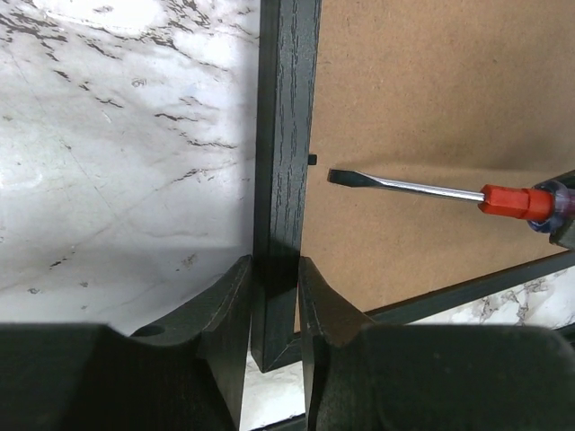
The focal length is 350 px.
Input: In order to align with the screwdriver at (545, 206), should the arm translate left or right?
Output: right
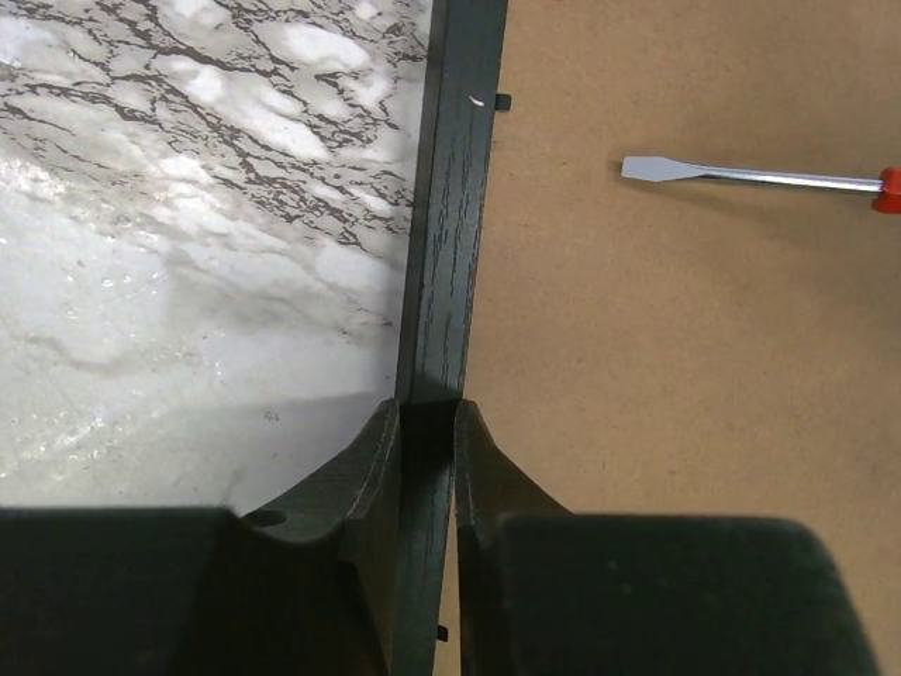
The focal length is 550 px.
Input: In order to align with the screwdriver at (655, 169), should the arm translate left or right?
Output: right
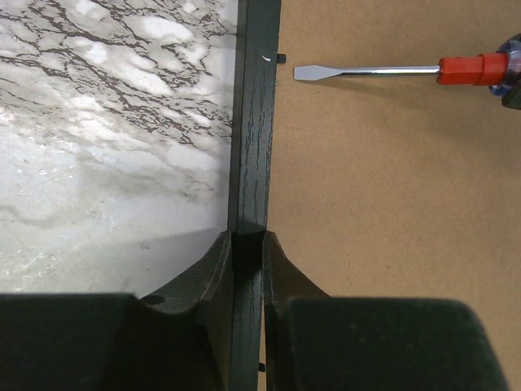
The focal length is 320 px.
Input: In order to align with the blue-and-red flat-blade screwdriver at (496, 69), should the arm translate left or right?
Output: right
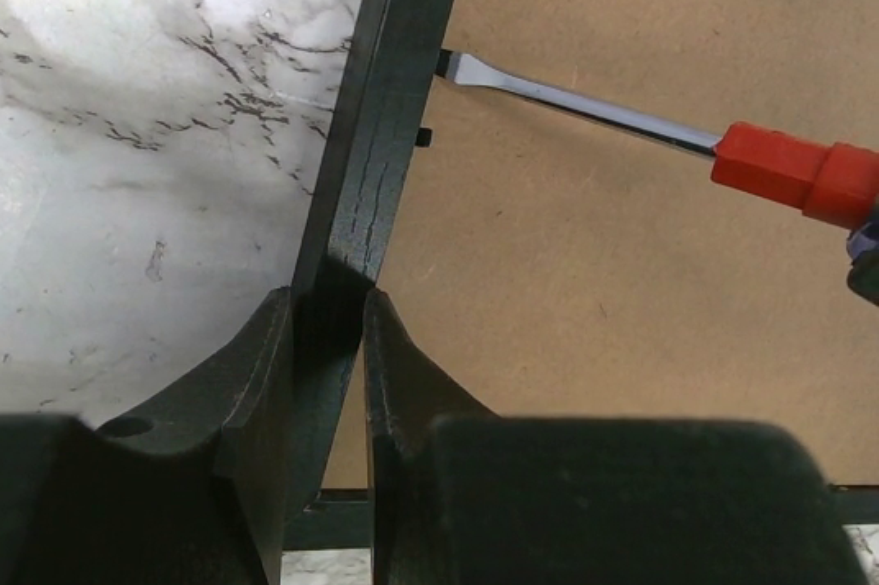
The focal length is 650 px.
Input: In order to align with the blue-and-red flat-blade screwdriver at (830, 182), should the arm translate left or right?
Output: right
